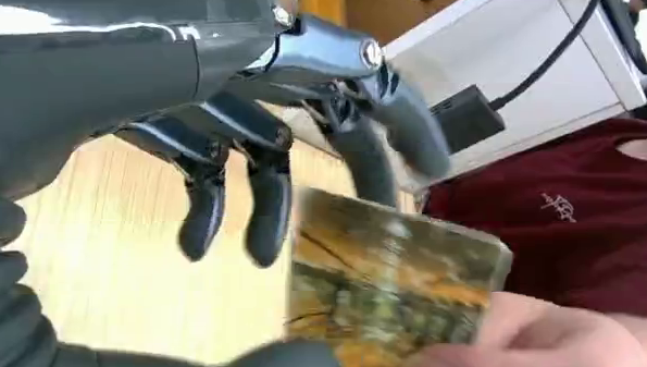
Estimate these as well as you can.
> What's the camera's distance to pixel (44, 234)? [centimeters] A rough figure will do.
Approx. 25 centimeters
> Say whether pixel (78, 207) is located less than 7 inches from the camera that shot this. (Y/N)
N
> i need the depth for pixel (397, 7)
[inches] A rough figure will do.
Approx. 21 inches
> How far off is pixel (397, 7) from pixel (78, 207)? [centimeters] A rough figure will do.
Approx. 42 centimeters
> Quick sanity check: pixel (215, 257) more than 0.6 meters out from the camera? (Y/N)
N
